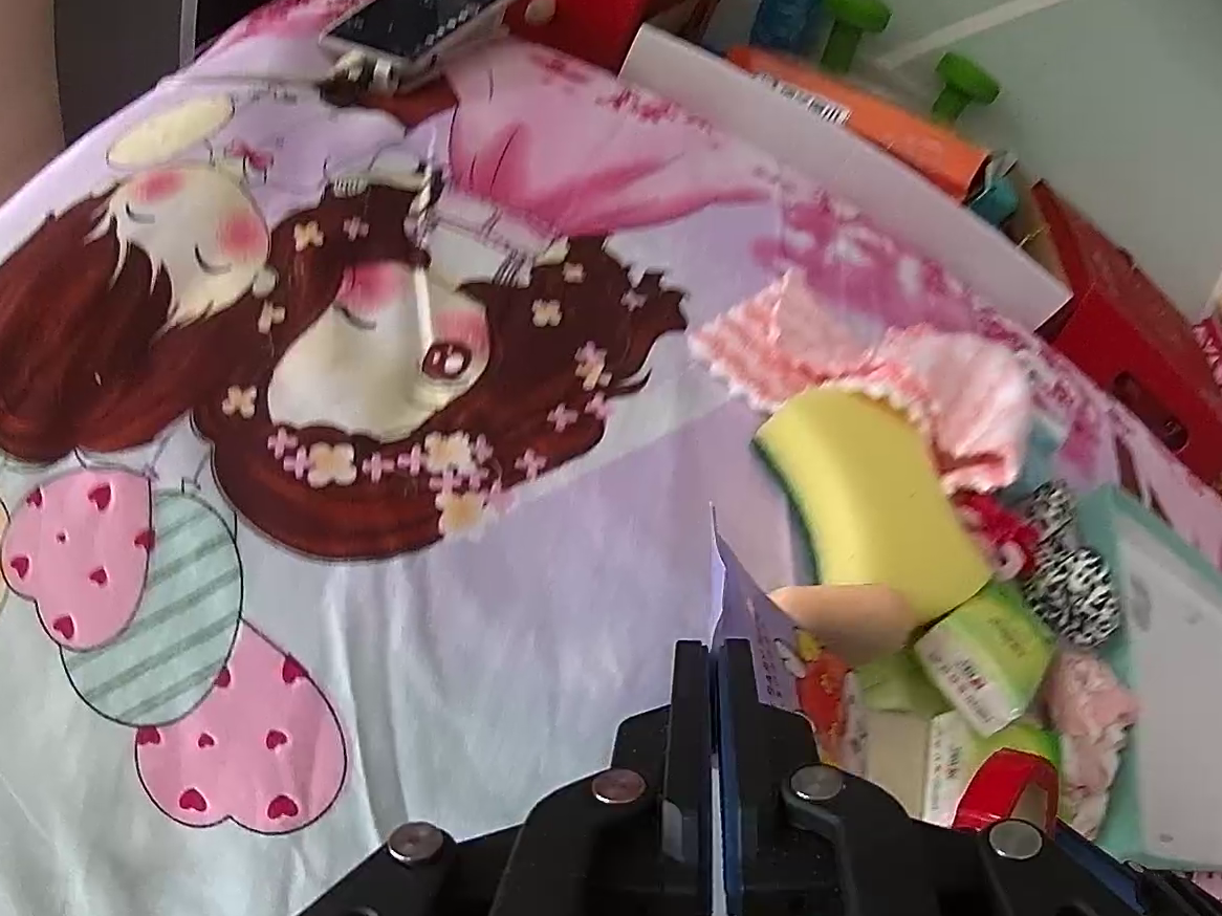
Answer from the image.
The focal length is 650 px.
Can you tell me if the pink knit cloth at <777, 347> is right or left of the cartoon-printed cloth at <293, 498> in this shot?
A: left
B: right
B
Looking at the picture, would you say the yellow sponge is left or right of the cartoon-printed cloth at <293, 498>?
A: left
B: right
B
i need to know: does the cartoon-printed cloth at <293, 498> go farther from the camera or closer to the camera when it's moved to the pink knit cloth at <777, 347>?
A: closer
B: farther
B
Judging by the image, which way, down or up, should the pink knit cloth at <777, 347> go to reach the cartoon-printed cloth at <293, 498>?
A: down
B: up
A
